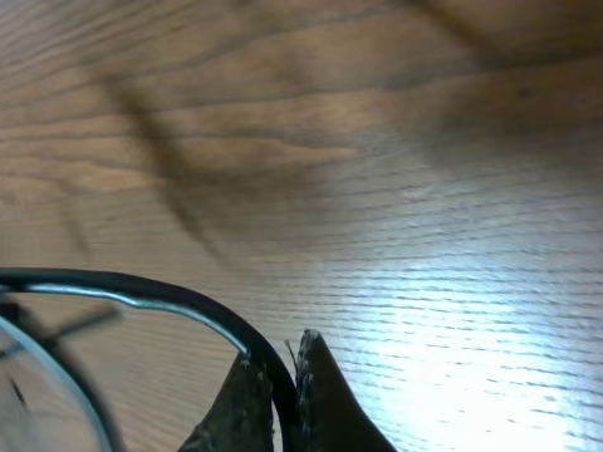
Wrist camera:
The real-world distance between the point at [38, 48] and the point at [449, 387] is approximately 29 cm.
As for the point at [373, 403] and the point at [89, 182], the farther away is the point at [89, 182].
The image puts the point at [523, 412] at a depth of 15 cm.
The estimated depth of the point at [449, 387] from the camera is 16 cm.
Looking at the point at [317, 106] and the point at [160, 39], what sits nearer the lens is the point at [317, 106].
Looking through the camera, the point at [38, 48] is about 24 cm away.
